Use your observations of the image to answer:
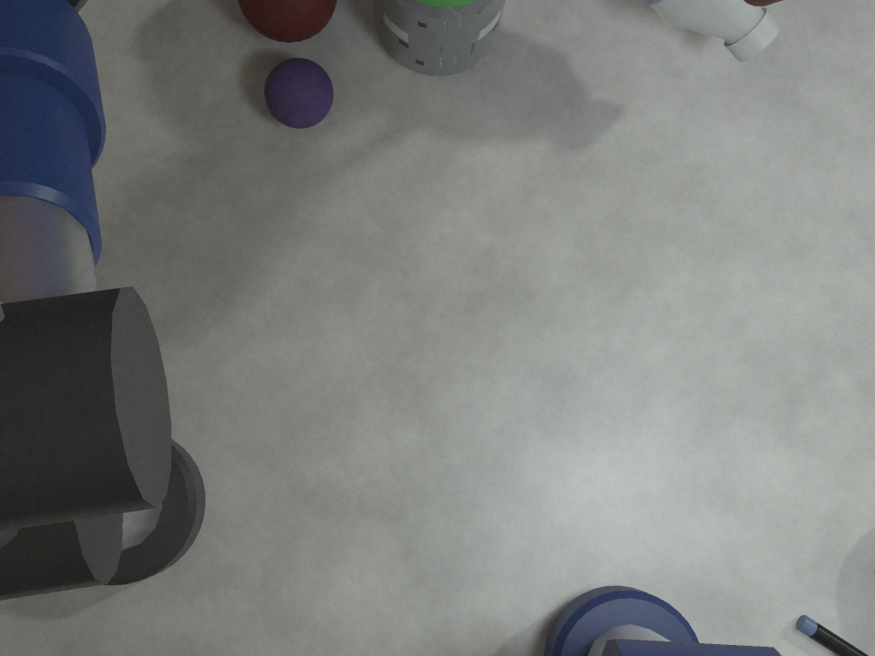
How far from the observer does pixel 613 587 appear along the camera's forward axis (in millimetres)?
574

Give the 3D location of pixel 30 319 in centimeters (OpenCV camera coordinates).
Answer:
(-11.4, -0.2, 27.3)

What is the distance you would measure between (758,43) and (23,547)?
1.517 feet

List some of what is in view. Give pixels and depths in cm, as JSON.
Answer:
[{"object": "ball", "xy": [298, 93], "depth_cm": 58.3}]

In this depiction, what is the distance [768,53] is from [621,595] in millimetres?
366

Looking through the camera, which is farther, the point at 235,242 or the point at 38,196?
the point at 235,242

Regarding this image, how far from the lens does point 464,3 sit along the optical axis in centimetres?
54.2

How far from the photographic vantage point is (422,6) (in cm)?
54.5

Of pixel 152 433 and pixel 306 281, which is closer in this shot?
pixel 152 433

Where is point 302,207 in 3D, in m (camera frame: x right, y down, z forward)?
(-0.085, -0.076, 0.614)

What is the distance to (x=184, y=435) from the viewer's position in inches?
23.16

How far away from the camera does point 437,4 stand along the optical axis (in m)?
0.539

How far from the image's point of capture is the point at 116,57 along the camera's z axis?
624 mm

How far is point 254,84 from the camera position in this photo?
626 mm

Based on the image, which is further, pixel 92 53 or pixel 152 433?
pixel 92 53

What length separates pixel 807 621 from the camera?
1.896 feet

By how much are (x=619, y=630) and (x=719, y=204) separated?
27.5cm

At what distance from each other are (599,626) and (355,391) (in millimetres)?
198
